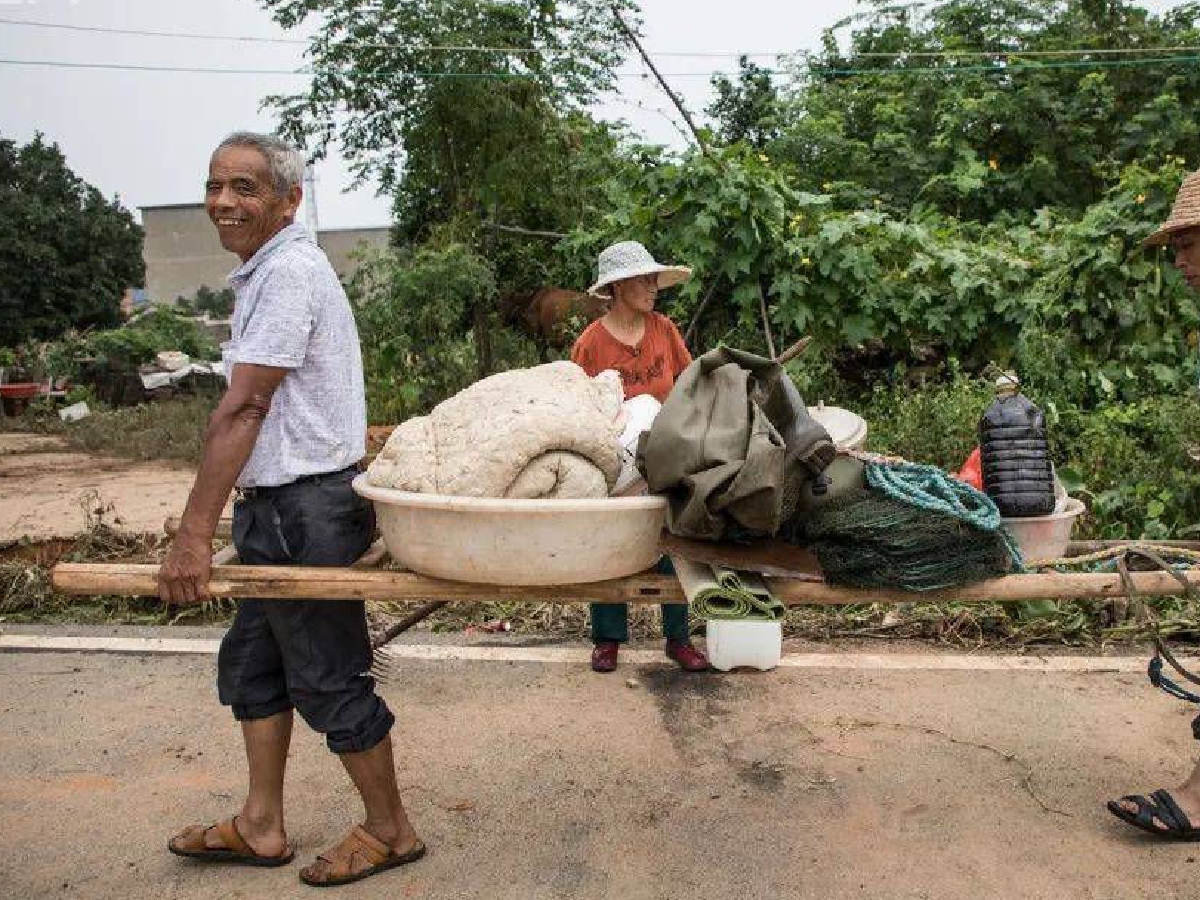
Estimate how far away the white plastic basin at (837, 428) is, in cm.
282.6
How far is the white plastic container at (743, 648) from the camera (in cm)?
219.7
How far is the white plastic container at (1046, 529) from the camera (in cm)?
266.0
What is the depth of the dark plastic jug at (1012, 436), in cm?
262.9
